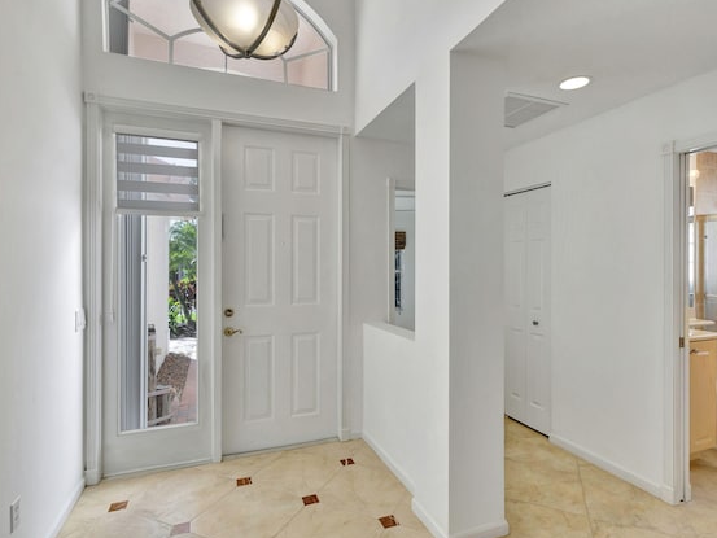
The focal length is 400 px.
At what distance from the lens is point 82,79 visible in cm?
240

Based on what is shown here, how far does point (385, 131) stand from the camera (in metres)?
2.90

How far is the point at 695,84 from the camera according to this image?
2.07m

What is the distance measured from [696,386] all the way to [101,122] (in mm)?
4162

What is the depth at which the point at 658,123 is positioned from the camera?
224cm

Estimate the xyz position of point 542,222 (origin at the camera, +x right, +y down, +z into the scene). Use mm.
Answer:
(1464, -369, 3124)

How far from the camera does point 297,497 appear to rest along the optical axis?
2268 mm

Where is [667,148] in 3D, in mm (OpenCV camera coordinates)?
(1726, -673, 2189)

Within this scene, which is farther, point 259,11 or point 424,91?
point 424,91

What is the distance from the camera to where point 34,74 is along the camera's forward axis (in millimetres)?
1731

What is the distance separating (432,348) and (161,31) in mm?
2658

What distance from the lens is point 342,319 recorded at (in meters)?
2.96

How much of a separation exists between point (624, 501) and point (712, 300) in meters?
2.52

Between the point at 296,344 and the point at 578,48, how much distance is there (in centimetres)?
242

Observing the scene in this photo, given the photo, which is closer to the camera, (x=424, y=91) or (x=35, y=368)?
(x=35, y=368)

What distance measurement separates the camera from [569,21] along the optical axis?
1.56 m

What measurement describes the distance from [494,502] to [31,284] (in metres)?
2.30

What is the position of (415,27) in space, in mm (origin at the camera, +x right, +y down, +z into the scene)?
(310, -1304, 2143)

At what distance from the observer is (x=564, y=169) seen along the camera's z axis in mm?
2842

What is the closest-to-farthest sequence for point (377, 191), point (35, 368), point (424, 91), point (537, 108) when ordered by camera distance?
1. point (35, 368)
2. point (424, 91)
3. point (537, 108)
4. point (377, 191)

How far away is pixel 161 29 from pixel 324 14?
114 cm

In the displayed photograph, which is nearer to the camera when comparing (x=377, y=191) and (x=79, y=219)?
(x=79, y=219)

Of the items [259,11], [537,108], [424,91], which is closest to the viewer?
[259,11]
